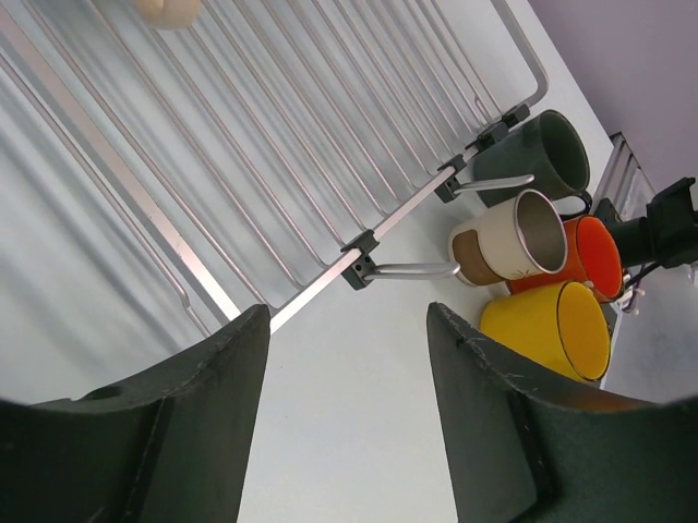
The estimated depth of the point at (390,143) from the camera is 411 mm.
From the camera's viewpoint, the closer of the point at (265,293) and the point at (572,287) is the point at (265,293).
The Euclidean distance from the point at (265,293) to the point at (620,197) measures 662 mm.
The point at (525,90) appears at a camera distance of 603 mm.
The point at (620,197) is at a depth of 704 mm.
From the viewpoint of this photo, the point at (337,264) is 257 mm away.
In the real scene, the point at (390,143) and the point at (337,264) are separated by 199 mm, point to point.
From the viewpoint of this photo, the point at (120,143) is 266 mm away.
